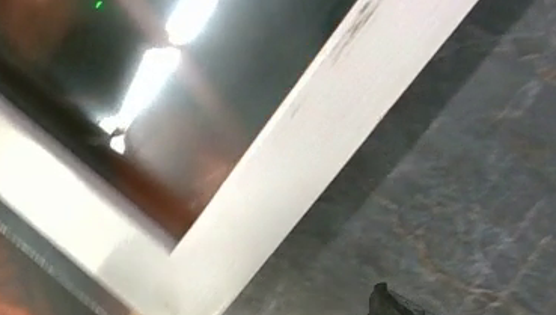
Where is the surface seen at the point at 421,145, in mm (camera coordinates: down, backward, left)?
(-3, -175, -36)

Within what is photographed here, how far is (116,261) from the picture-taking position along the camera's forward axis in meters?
0.168

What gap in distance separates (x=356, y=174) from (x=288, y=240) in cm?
2.6

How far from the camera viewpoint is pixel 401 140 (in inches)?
6.91

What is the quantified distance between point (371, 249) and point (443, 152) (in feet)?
0.103

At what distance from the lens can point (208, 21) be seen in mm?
178

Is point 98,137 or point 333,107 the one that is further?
point 98,137

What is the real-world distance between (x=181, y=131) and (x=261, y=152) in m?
0.035

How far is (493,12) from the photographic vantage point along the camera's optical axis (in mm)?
168

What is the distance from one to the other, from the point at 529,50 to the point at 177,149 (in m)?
0.092

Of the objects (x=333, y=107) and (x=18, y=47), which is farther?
(x=18, y=47)

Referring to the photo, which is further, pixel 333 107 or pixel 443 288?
pixel 443 288

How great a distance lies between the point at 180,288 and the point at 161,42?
0.222 ft

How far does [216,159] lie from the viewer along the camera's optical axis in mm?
183

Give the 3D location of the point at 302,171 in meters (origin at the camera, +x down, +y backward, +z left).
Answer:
(0.004, -0.158, -0.005)

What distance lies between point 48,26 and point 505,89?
4.88 inches

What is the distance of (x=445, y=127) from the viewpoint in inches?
6.80

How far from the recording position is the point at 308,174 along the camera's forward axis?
158 mm

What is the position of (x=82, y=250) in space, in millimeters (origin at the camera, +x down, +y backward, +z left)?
(25, -169, 53)

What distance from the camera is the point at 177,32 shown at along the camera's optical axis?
0.591 ft

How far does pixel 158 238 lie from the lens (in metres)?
0.168
